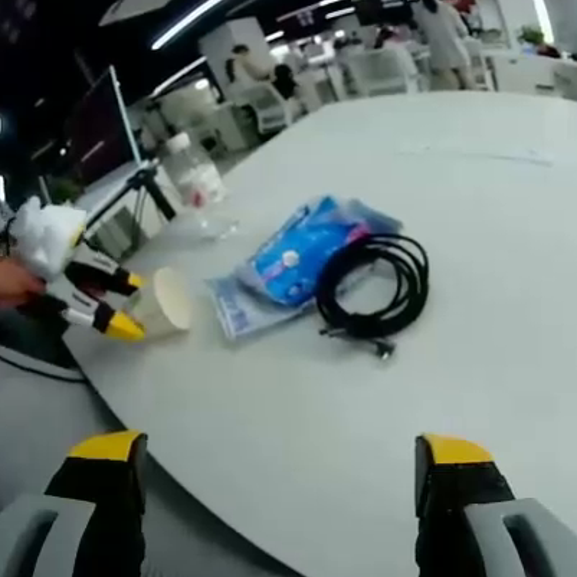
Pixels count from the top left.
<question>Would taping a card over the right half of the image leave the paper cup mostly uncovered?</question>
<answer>yes</answer>
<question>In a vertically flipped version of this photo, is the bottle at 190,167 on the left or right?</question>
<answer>left</answer>
